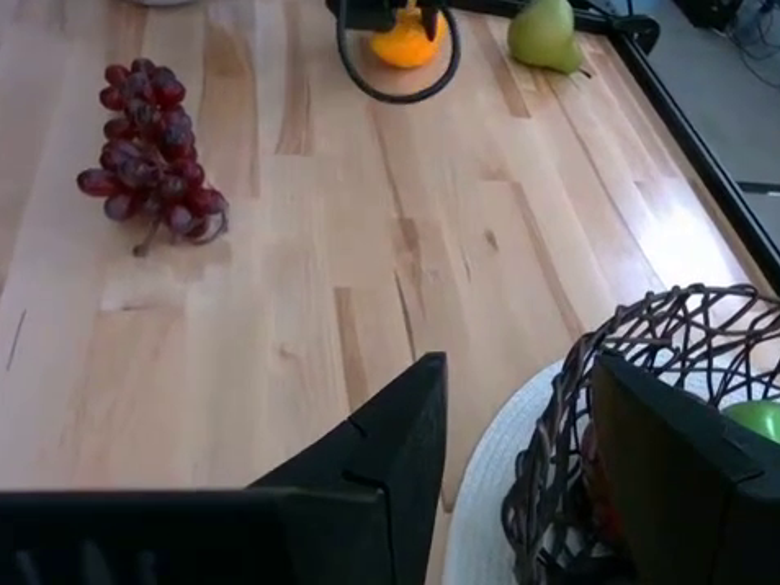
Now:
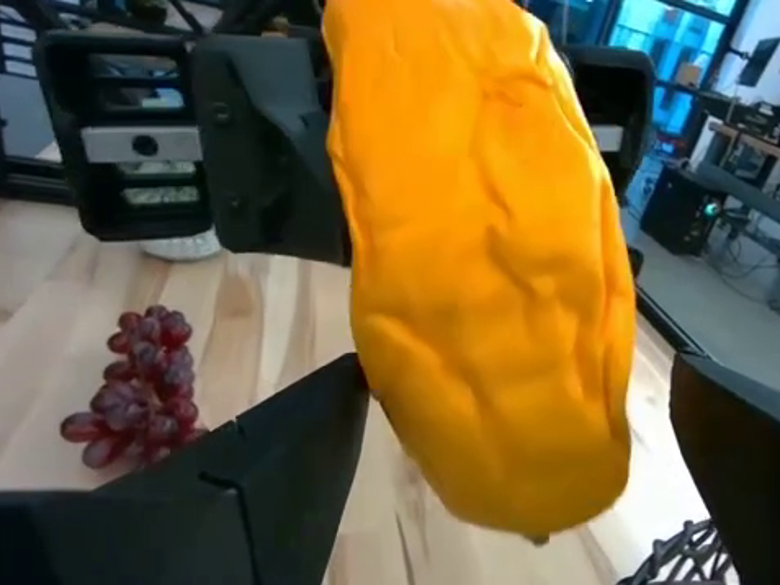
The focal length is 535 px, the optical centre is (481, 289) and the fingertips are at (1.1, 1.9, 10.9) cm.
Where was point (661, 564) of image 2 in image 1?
[619, 322]
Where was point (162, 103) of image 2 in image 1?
out of view
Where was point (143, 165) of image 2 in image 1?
out of view
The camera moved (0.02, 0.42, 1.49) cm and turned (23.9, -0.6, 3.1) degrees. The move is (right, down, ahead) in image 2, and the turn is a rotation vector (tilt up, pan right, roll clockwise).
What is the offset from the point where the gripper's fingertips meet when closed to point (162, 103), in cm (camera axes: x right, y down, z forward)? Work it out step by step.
Match in image 1: out of view, so can't triangulate
Depth by eye ≈ 15.4 cm
Right of the camera = (x - centre x) * depth / focal length = (162 - 481) * 15.4 / 535 = -9.2 cm
Down from the camera = (y - centre y) * depth / focal length = (103 - 289) * 15.4 / 535 = -5.4 cm
Offset = (right, down, depth) - fingertips = (-9.2, -5.4, 15.4) - (1.1, 1.9, 10.9) = (-10.3, -7.3, 4.5) cm
Between the fingers? no
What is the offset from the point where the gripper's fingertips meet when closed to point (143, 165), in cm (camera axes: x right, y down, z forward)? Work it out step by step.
Match in image 1: out of view, so can't triangulate
Depth by eye ≈ 16.1 cm
Right of the camera = (x - centre x) * depth / focal length = (143 - 481) * 16.1 / 535 = -10.2 cm
Down from the camera = (y - centre y) * depth / focal length = (165 - 289) * 16.1 / 535 = -3.7 cm
Offset = (right, down, depth) - fingertips = (-10.2, -3.7, 16.1) - (1.1, 1.9, 10.9) = (-11.3, -5.6, 5.2) cm
Between the fingers? no
